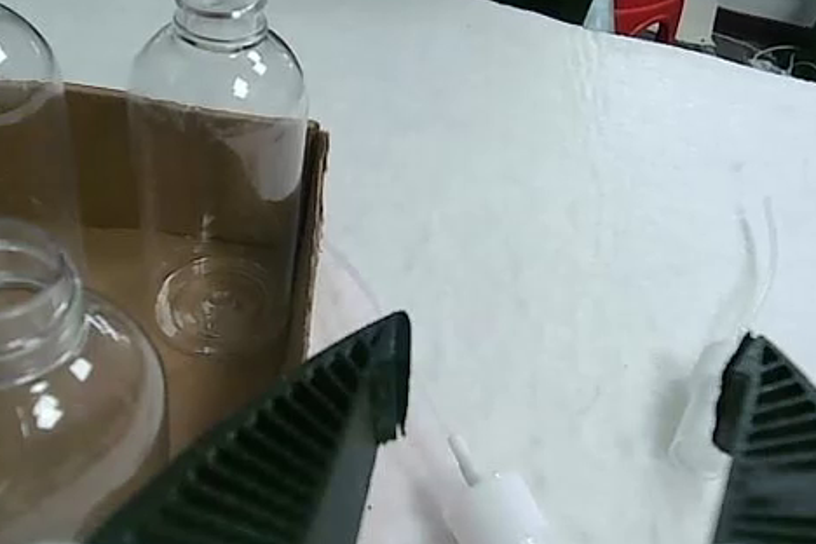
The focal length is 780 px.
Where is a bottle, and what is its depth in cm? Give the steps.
Location: (220, 164)
Edge pixels: (133, 156), (302, 156)
Size in pixels = 302 - 133 = 169 px
Actual size ≈ 3.9 cm
Depth = focal length × actual size / size in pixels = 780 × 3.9 / 169 = 18.0 cm
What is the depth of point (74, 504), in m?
0.114
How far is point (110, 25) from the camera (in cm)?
34.0
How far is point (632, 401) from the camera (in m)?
0.250
